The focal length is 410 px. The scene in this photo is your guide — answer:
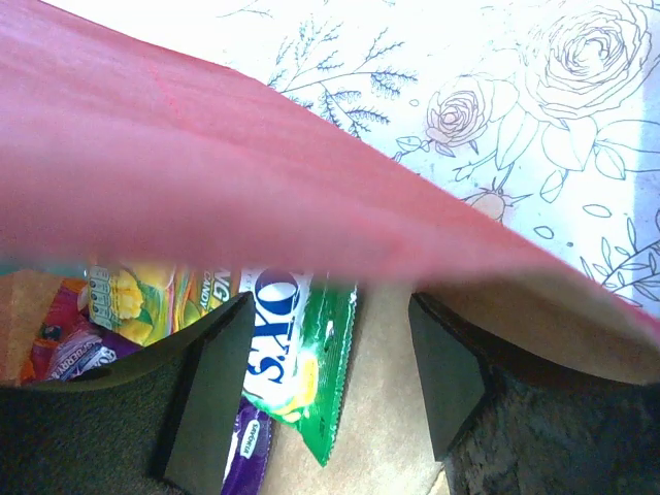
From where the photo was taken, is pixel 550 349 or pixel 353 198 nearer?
pixel 550 349

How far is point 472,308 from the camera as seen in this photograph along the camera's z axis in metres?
0.141

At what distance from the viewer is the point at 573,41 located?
0.122m

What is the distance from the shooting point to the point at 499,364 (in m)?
0.080

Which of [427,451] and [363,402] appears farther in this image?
[363,402]

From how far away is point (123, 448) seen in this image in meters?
0.061

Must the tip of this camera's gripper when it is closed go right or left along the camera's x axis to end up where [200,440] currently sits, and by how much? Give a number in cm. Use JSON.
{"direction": "left", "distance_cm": 3.0}

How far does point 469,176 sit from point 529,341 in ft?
0.195

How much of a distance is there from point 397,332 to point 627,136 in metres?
0.101

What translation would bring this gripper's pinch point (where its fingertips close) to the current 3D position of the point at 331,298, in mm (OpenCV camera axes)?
(0, 0, 15)

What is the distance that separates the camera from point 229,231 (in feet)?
0.571

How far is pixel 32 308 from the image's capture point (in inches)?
10.11

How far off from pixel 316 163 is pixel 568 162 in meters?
0.093

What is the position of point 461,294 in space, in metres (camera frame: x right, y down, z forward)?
(0.045, 0.015, 0.143)

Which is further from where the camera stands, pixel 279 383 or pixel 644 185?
pixel 279 383

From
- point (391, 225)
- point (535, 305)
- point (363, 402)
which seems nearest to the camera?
point (535, 305)

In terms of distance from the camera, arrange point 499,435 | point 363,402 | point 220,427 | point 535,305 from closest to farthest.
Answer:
point 499,435 < point 220,427 < point 535,305 < point 363,402

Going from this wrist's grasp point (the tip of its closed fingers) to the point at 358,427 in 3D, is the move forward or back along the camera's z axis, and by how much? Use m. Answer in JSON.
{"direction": "forward", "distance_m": 0.027}

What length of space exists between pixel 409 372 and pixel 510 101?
0.105 meters

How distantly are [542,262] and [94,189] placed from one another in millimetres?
187

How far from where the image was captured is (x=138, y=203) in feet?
0.597

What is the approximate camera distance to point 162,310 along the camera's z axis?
0.206m

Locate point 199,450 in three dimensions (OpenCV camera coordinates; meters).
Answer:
(-0.030, 0.045, 0.090)

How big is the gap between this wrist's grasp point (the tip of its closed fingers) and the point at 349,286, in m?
0.015

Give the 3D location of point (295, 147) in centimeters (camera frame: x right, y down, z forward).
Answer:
(-1.7, -4.6, 17.8)

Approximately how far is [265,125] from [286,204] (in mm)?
51

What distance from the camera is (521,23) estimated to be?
5.23 inches
